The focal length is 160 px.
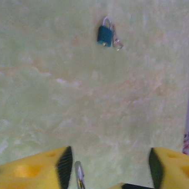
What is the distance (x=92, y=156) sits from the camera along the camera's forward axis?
25.7 cm

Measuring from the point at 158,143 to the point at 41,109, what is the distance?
0.36 m

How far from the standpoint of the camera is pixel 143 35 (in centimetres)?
33.6

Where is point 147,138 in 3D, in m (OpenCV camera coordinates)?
(0.129, 0.107, 0.387)

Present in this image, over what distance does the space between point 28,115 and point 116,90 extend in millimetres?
153

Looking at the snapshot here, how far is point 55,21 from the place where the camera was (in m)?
0.20

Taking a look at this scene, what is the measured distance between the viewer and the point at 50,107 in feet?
0.66

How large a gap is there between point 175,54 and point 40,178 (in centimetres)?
51.0

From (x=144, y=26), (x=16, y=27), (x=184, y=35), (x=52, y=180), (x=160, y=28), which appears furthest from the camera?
(x=184, y=35)

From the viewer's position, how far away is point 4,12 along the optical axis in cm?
16.0

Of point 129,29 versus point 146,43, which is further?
point 146,43

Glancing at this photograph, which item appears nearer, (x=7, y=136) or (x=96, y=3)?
(x=7, y=136)

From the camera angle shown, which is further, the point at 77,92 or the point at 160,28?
the point at 160,28

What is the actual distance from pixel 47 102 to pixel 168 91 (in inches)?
14.55

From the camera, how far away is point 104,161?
0.915 ft

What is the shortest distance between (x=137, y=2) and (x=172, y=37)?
192mm

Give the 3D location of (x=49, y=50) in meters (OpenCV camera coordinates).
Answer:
(-0.052, -0.051, 0.194)

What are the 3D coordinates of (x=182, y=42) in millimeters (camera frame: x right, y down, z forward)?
(289, -171, 513)

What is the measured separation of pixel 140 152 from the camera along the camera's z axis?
0.37 metres

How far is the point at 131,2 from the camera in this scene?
0.975 ft

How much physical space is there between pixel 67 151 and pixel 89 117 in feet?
0.53

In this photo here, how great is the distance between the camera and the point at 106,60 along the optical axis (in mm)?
264

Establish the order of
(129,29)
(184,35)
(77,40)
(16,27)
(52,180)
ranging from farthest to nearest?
(184,35), (129,29), (77,40), (16,27), (52,180)
